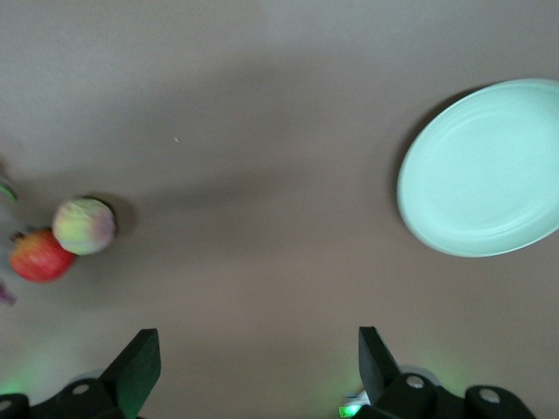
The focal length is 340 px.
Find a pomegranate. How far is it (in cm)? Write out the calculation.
Pixel: (39, 255)
Opposite edges: (20, 237), (58, 278)
Apparent span = √((58 − 20)² + (278 − 237)²) = 56 px
Real span ≈ 8.0 cm
Depth = focal length × real span ÷ apparent span = 340 × 8.0 ÷ 56 = 48.6 cm
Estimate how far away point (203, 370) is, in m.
0.661
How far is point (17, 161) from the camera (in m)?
0.474
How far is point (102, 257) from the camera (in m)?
0.546
